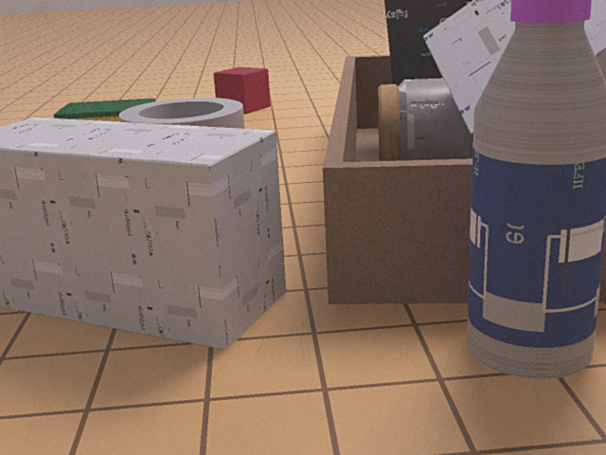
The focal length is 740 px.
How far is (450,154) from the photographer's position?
52.7 cm

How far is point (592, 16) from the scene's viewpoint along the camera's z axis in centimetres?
42.4

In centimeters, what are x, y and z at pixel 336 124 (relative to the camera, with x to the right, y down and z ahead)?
(2.1, -6.3, 45.4)

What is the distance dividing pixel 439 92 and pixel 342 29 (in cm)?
122.6

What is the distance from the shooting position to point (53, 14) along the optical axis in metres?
2.712

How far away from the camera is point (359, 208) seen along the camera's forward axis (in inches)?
14.62

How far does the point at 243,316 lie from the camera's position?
0.363 meters

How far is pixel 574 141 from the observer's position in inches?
10.99

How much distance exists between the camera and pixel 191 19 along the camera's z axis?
2196 mm

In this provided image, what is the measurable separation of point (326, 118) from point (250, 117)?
0.090 meters

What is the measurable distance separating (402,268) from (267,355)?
0.086m

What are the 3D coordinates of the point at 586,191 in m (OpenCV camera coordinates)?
(0.111, -0.014, 0.288)

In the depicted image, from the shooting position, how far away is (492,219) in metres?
0.303

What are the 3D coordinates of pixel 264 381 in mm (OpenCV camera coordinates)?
(-17, 68, 325)

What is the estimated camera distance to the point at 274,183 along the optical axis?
1.244 feet

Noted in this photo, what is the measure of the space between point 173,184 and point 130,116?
339 mm

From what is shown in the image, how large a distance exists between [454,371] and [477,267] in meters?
0.047

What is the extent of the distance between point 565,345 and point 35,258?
0.859 ft
